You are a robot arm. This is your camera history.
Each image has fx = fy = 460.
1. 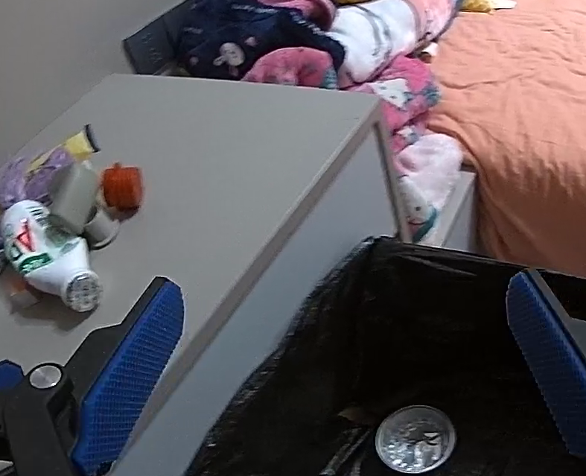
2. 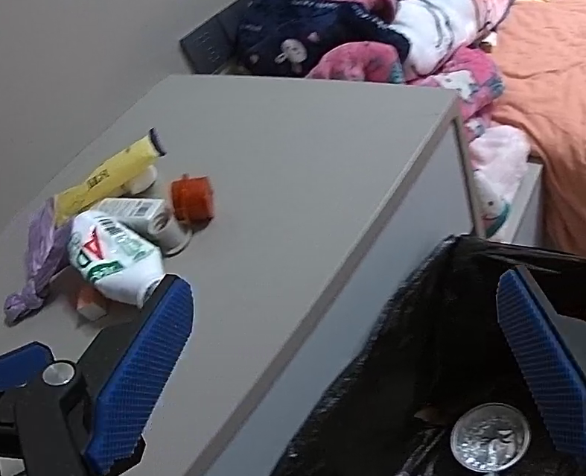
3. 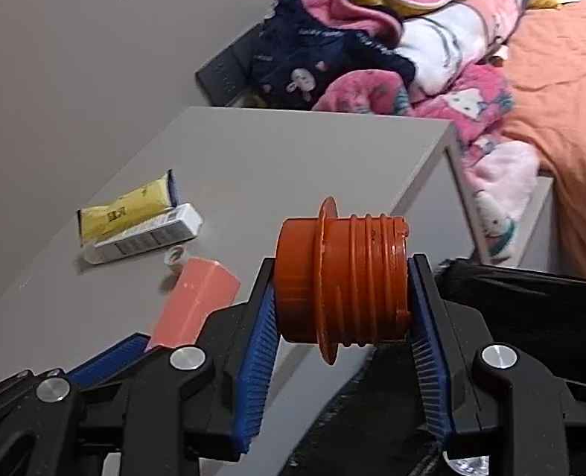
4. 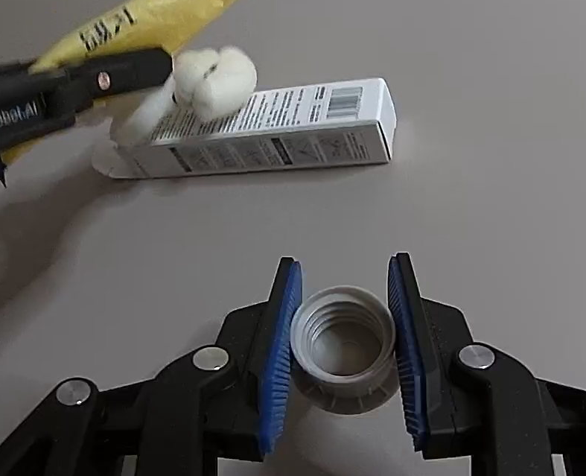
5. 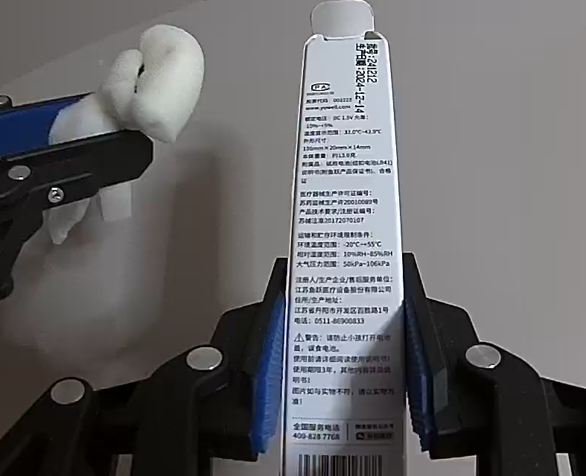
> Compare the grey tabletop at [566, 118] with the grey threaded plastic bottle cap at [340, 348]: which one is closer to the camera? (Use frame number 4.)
Between the grey tabletop at [566, 118] and the grey threaded plastic bottle cap at [340, 348], the one more in the foreground is the grey threaded plastic bottle cap.
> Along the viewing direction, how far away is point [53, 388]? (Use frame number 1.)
Seen from the camera, point [53, 388] lies at a depth of 7.5 cm.
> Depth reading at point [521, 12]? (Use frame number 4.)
The camera sees point [521, 12] at a depth of 20.6 cm.
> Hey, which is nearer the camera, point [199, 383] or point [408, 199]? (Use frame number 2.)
Out of point [199, 383] and point [408, 199], closest to the camera is point [199, 383].
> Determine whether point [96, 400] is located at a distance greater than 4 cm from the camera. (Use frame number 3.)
yes
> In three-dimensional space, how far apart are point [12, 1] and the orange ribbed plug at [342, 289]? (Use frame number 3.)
The Euclidean distance from point [12, 1] to the orange ribbed plug at [342, 289] measures 66.0 cm.
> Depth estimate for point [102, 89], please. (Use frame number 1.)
In camera coordinates, point [102, 89] has a depth of 63.7 cm.
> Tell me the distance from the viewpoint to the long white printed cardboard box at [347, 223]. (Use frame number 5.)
Seen from the camera, the long white printed cardboard box at [347, 223] lies at a depth of 11.0 cm.
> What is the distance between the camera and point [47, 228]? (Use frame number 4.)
Measured from the camera, point [47, 228] is 25.9 cm away.
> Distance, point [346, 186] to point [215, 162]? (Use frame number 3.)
The distance from point [346, 186] to point [215, 162] is 21.3 cm.
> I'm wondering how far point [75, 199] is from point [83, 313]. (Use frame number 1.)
The distance separating point [83, 313] and point [75, 199] is roughly 9.2 cm.
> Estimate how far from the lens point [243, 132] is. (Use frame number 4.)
Point [243, 132] lies at roughly 19.5 cm from the camera.
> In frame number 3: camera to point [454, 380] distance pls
Measured from the camera, point [454, 380] is 7.3 cm away.
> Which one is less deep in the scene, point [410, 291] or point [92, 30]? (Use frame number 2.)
Of point [410, 291] and point [92, 30], nearest the camera position is point [410, 291].
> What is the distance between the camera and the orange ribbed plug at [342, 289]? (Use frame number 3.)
Looking through the camera, the orange ribbed plug at [342, 289] is about 10.8 cm away.
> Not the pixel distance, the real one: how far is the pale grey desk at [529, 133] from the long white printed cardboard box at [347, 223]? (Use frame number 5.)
The Euclidean distance from the pale grey desk at [529, 133] to the long white printed cardboard box at [347, 223] measures 17.6 cm.
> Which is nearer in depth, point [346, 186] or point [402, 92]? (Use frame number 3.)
From the camera's viewpoint, the closer of point [346, 186] and point [402, 92] is point [346, 186].
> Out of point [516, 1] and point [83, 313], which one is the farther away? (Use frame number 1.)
Between point [516, 1] and point [83, 313], the one lying at greater depth is point [516, 1].
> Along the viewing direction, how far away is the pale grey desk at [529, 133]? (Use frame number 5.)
The distance from the camera to the pale grey desk at [529, 133] comes out to 22.8 cm.
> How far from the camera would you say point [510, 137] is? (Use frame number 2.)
Point [510, 137] has a depth from the camera of 68.1 cm.
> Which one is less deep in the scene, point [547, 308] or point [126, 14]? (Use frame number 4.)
In the depth comparison of point [547, 308] and point [126, 14], the closer one is point [547, 308].
